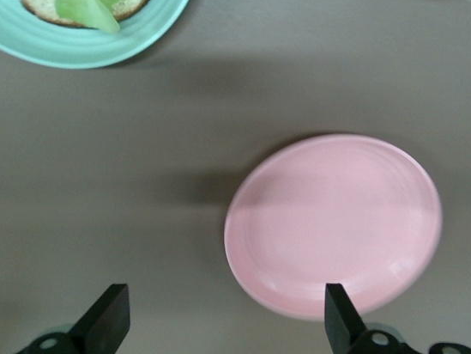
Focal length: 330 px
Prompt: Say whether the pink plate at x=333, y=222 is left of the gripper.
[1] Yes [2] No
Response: 2

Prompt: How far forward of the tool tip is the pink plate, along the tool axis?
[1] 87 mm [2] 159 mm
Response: 2

